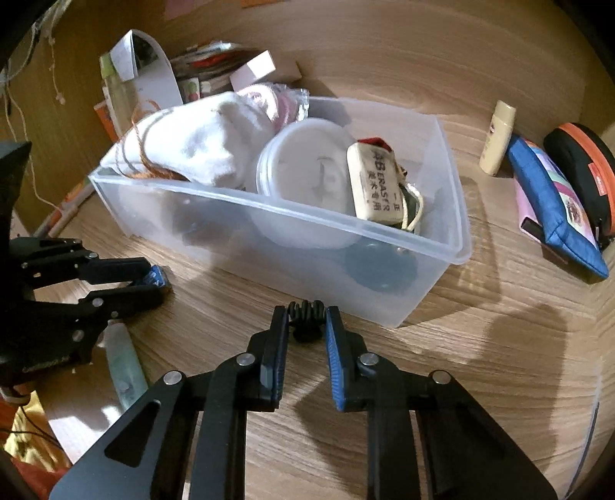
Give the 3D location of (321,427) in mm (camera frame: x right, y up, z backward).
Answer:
(9, -84, -95)

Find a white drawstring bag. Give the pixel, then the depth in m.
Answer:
(192, 142), 0.092 m

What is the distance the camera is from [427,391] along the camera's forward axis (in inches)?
2.43

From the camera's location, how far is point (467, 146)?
254 mm

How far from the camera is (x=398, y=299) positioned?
0.103m

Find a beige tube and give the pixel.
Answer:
(497, 136)

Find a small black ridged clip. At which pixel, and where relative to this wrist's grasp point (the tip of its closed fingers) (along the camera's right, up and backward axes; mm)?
[306, 314], offset (0, 7, 12)

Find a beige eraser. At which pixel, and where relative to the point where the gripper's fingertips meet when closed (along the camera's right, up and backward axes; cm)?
(375, 189), offset (3.2, 6.7, 2.6)

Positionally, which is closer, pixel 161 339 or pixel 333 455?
pixel 333 455

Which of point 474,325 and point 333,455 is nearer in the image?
point 333,455

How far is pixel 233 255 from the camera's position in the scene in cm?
13.5

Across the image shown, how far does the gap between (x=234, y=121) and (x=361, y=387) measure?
13.2cm

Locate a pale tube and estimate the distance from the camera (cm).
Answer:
[122, 365], 10.1 cm

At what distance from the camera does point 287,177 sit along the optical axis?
9.7 cm

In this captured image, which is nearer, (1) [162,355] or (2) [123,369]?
(2) [123,369]

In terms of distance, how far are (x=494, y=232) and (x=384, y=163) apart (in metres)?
0.151

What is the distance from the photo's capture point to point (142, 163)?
9.5cm

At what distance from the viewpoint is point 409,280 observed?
88mm

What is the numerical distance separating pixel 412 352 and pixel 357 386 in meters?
0.065

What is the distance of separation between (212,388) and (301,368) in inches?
2.51

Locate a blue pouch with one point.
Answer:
(557, 208)

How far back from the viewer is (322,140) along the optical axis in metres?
0.104

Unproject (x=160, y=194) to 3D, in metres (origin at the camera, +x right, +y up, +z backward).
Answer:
(-0.080, 0.034, -0.112)
